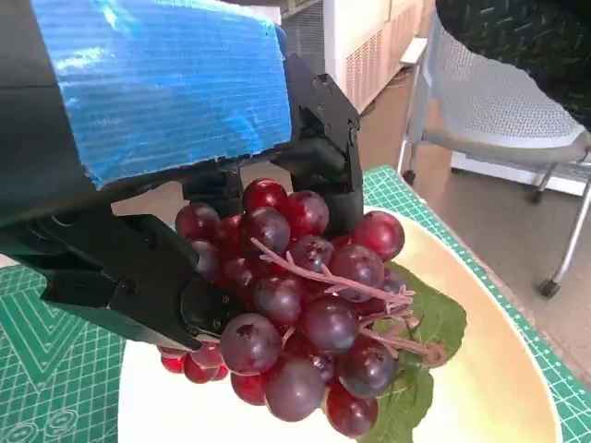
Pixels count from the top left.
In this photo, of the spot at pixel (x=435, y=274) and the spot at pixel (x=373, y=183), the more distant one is the spot at pixel (x=373, y=183).
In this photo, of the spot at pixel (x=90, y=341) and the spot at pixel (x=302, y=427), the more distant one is the spot at pixel (x=90, y=341).
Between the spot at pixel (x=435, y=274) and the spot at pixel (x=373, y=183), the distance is 183 mm.
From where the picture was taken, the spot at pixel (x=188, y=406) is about 236 mm away.
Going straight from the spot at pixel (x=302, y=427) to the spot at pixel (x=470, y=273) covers 157 mm.
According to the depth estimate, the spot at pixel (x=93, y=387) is 270 mm from the camera.
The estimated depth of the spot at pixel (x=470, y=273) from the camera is 259 mm.
